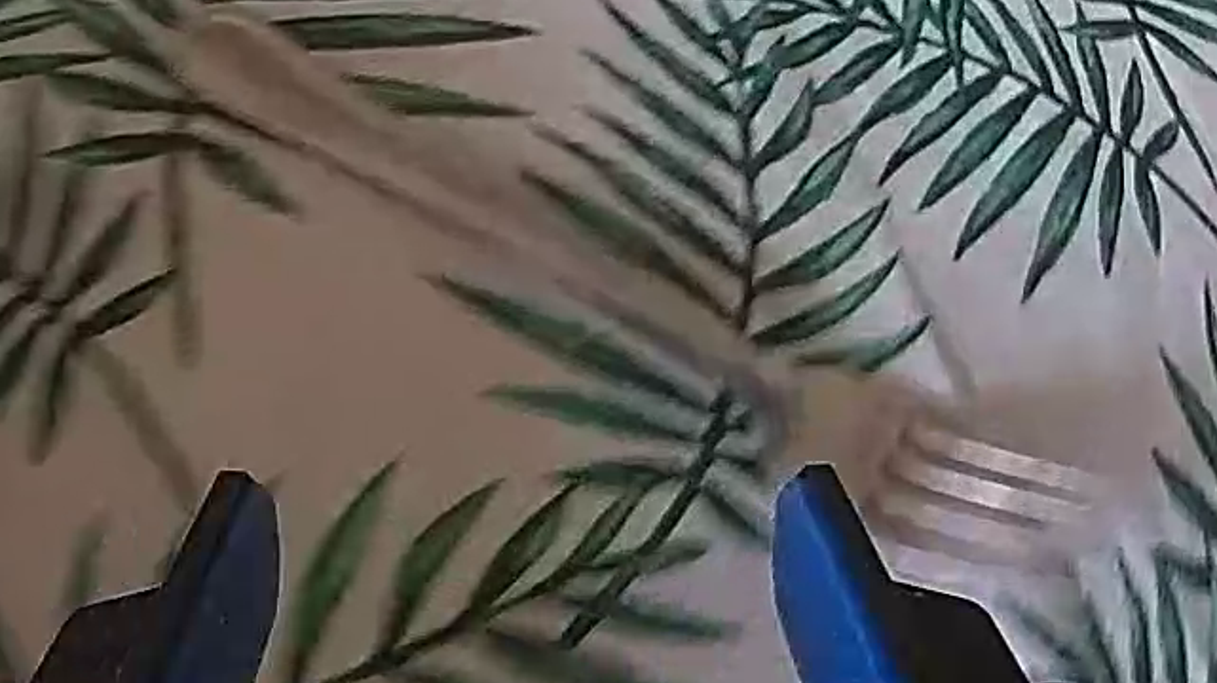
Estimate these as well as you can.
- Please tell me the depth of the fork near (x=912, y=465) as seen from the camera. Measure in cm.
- roughly 18 cm
